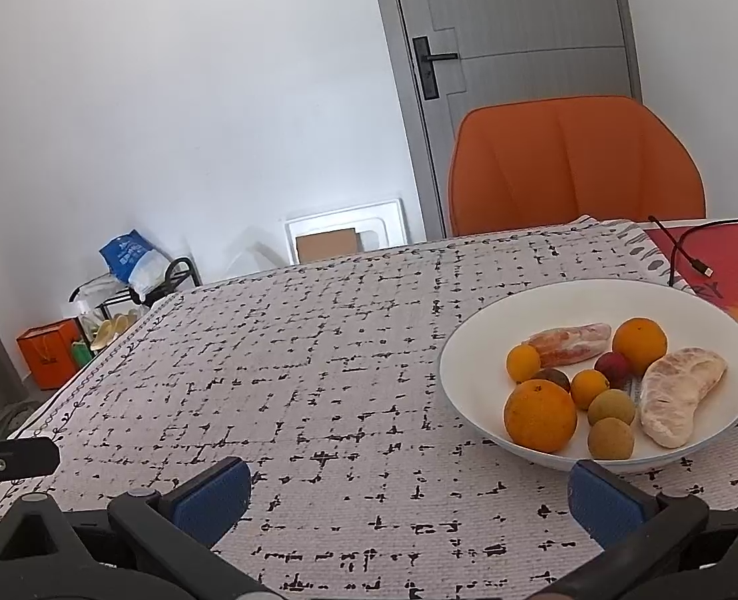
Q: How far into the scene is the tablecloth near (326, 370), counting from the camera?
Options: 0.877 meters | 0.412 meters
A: 0.412 meters
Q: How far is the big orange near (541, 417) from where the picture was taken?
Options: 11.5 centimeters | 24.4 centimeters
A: 24.4 centimeters
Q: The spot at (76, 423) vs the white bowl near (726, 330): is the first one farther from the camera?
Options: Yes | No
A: Yes
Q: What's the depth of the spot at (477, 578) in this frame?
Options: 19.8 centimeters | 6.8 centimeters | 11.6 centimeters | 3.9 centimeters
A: 19.8 centimeters
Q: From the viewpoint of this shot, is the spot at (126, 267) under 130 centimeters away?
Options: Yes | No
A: No
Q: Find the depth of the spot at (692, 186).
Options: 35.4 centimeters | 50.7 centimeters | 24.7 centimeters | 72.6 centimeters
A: 72.6 centimeters
